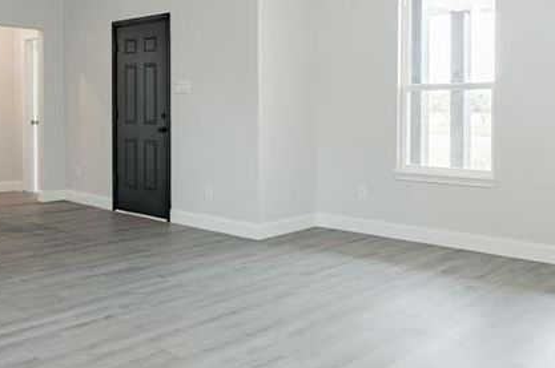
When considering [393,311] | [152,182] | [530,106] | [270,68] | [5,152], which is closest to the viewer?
[393,311]

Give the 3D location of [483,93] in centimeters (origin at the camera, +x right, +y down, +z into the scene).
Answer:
(177, -78, 515)

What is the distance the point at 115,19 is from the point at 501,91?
180 inches

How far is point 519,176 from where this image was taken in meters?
4.91

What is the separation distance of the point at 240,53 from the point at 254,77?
0.31 meters

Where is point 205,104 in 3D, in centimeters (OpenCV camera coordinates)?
(-72, -82, 619)

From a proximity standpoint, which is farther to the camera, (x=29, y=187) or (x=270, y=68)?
(x=29, y=187)

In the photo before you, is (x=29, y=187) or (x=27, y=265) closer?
(x=27, y=265)

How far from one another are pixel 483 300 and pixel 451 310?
0.30 m

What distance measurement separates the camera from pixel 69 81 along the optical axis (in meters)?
8.06

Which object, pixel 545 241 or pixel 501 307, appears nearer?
pixel 501 307

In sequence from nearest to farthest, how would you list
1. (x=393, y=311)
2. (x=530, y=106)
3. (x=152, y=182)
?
(x=393, y=311) < (x=530, y=106) < (x=152, y=182)

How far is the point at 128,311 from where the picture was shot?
375 cm

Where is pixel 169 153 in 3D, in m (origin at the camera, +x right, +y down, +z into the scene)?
(-1.15, -0.35, 6.68)

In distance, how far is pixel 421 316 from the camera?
11.8 ft

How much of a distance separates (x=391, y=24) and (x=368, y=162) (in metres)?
1.33

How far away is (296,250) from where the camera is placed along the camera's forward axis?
5.31 meters

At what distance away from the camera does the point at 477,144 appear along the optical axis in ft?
17.2

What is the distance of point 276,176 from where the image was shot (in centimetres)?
591

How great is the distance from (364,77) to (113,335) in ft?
11.5

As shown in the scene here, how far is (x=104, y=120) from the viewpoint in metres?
7.58

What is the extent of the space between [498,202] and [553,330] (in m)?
1.83

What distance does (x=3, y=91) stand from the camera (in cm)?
922
